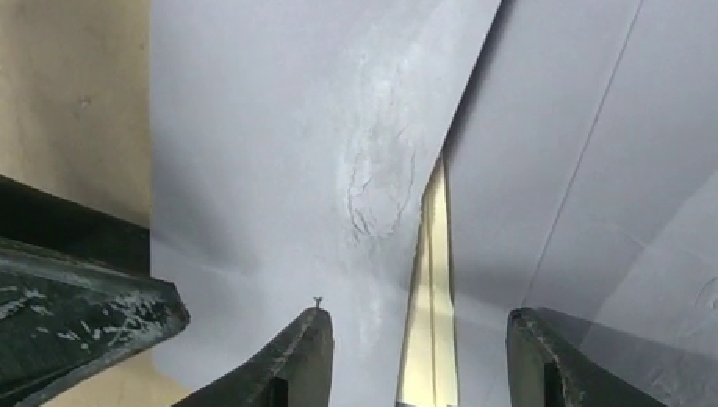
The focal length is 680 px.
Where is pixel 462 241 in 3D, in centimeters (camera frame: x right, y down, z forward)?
(2.4, 0.9, 15.2)

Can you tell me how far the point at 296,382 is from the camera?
124mm

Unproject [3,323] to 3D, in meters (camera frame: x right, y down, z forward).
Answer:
(-0.081, 0.028, 0.162)

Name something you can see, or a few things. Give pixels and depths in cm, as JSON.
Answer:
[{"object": "envelope", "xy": [689, 68], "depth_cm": 11.1}, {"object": "letter", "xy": [430, 320], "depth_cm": 16.5}]

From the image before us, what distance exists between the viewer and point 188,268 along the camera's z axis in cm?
21.0

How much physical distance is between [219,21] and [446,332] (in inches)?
3.72

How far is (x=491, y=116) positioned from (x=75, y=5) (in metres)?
0.13

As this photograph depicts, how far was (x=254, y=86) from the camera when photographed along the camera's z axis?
0.17 m

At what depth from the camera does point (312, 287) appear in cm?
18.8

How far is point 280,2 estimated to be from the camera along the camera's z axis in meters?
0.16

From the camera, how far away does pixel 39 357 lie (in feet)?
0.55

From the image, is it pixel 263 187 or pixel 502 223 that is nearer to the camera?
pixel 502 223

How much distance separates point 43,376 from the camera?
168 mm

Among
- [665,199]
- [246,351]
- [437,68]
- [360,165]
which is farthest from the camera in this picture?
[246,351]

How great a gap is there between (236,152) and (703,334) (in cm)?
12.2

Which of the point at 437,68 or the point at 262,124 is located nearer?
the point at 437,68

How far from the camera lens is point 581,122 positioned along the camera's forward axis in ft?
0.41
